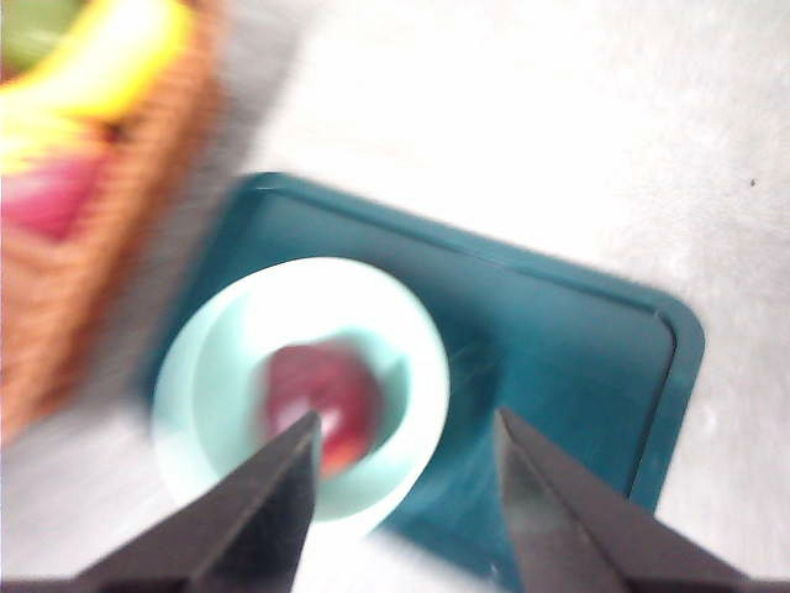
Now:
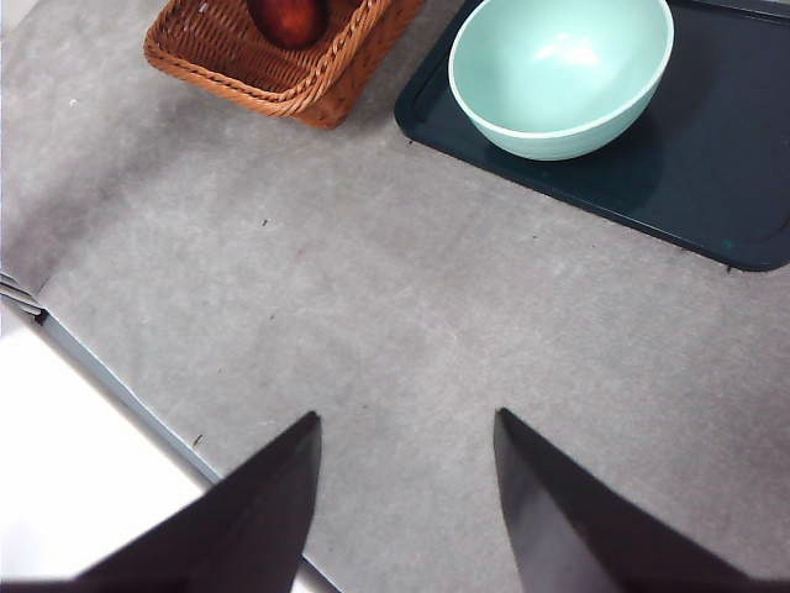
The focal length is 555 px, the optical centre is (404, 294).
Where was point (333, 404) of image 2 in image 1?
out of view
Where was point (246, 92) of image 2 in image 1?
out of view
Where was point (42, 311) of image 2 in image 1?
out of view
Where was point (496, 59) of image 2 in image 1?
[246, 351]
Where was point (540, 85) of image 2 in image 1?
hidden
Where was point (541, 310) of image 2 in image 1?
out of view
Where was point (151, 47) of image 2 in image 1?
out of view
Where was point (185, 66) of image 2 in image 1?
out of view
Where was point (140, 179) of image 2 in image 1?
out of view
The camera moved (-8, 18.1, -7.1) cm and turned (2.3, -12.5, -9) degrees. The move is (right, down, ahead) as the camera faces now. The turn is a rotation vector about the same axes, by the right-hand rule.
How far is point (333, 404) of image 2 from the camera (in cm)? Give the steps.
Match in image 1: out of view, so can't triangulate
Estimated depth ≈ 33.8 cm
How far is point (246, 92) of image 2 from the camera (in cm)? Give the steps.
Match in image 1: out of view, so can't triangulate
Estimated depth ≈ 37.4 cm
